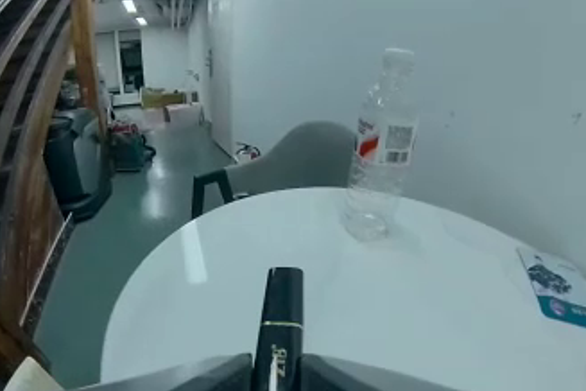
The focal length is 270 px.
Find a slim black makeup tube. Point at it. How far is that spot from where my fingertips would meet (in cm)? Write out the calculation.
Where the fingertips would meet: pixel (262, 352), depth ≈ 10.7 cm
Slim black makeup tube: pixel (278, 329), depth ≈ 12.2 cm
Forward = object depth - fingertip depth = 12.2 - 10.7 = 1.5 cm
Right of the fingertips ≈ 0.7 cm
Down from the fingertips ≈ -0.4 cm
Straight-line distance = sqrt(forward^2 + right^2 + down^2) = sqrt(1.5^2 + 0.7^2 + (-0.4)^2) = 1.7 cm
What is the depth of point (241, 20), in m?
1.734
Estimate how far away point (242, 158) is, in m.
1.695
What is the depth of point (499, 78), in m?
0.373
